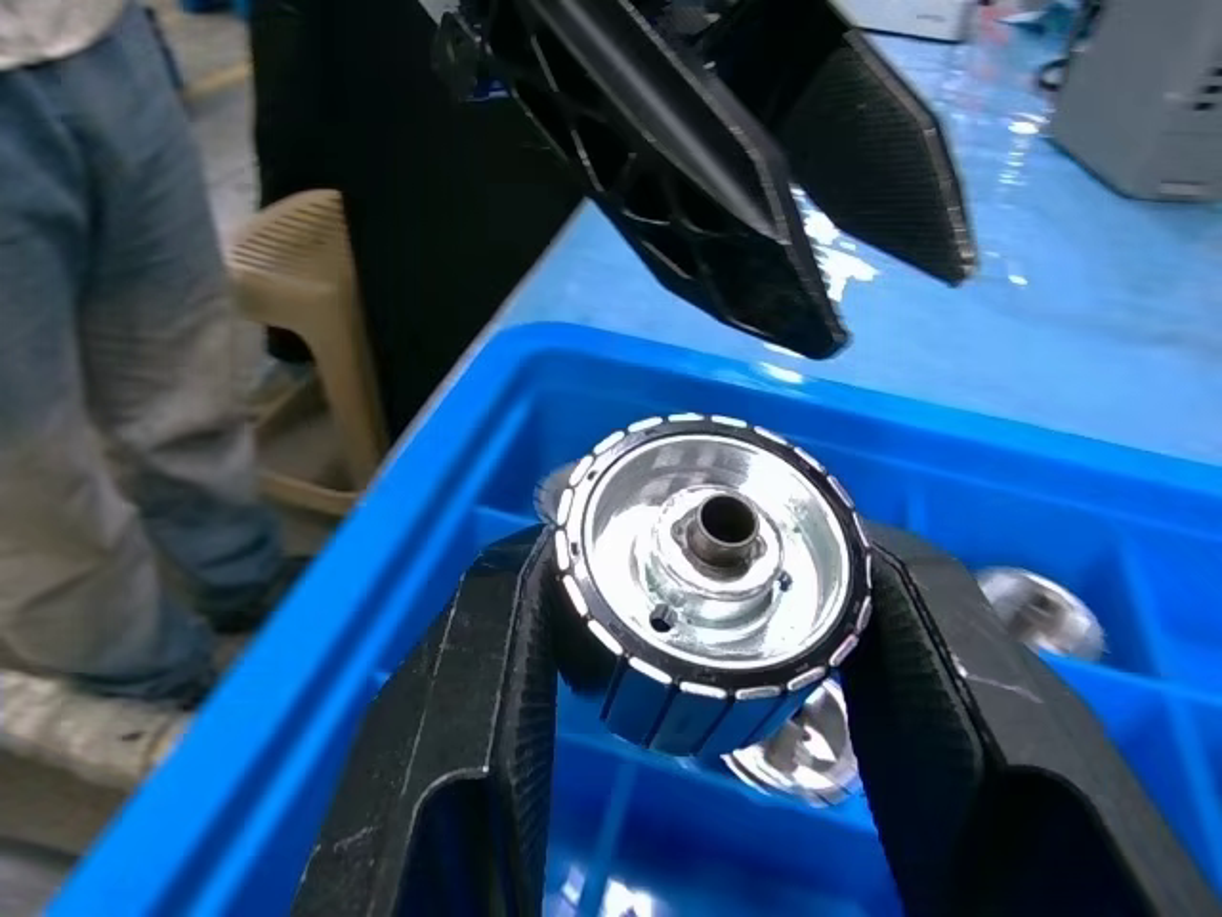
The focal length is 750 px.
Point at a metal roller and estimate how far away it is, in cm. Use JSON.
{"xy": [715, 553], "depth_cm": 8.0}
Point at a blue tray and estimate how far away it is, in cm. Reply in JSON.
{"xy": [1148, 568], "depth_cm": 18.7}
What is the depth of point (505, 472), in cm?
18.4
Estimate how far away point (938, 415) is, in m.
0.19
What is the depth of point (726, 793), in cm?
14.8
